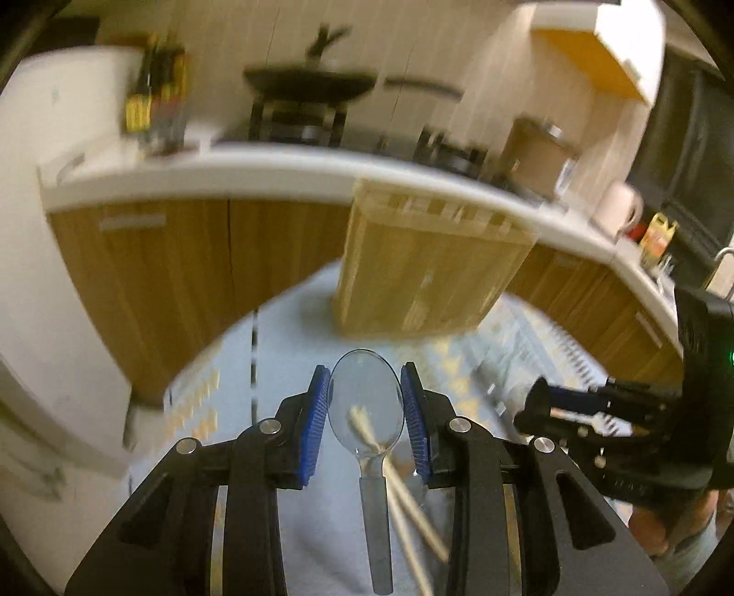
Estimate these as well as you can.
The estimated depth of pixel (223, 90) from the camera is 61.2 cm.
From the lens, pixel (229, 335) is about 26.0 cm away.
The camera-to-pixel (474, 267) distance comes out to 25.4 cm.
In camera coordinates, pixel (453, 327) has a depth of 32.2 cm.
